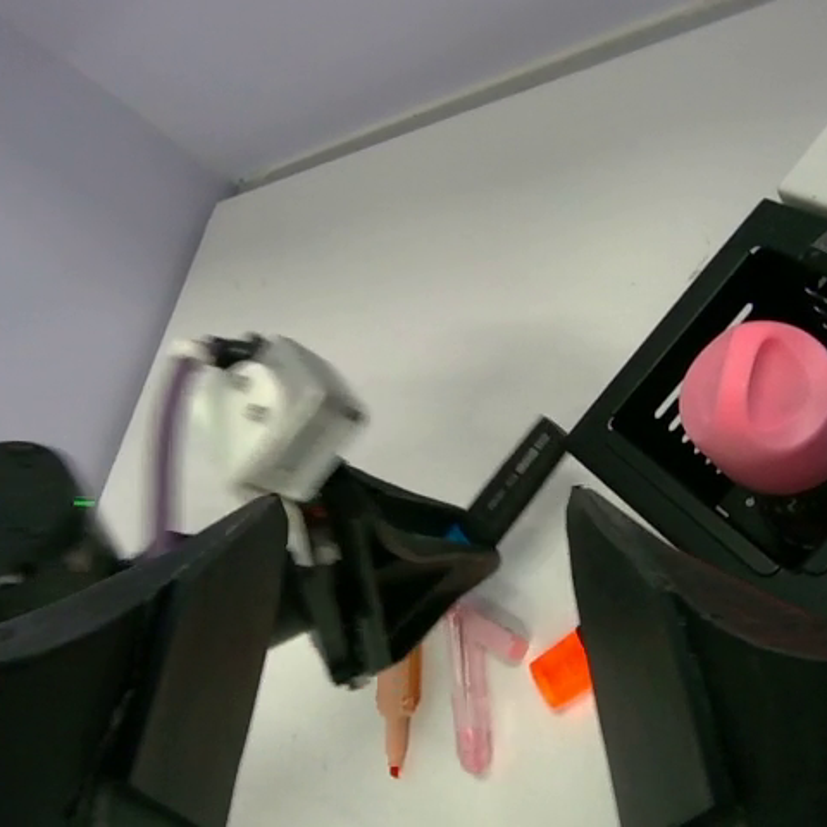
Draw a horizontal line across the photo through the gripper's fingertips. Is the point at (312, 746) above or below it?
In the photo, the point at (312, 746) is below the gripper's fingertips.
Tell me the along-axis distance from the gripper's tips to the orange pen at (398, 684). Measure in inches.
Approximately 2.1 inches.
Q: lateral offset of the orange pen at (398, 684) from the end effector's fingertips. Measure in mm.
Something like 24 millimeters left.
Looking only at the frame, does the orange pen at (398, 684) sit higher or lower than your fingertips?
In the frame, the orange pen at (398, 684) appears lower than the fingertips.
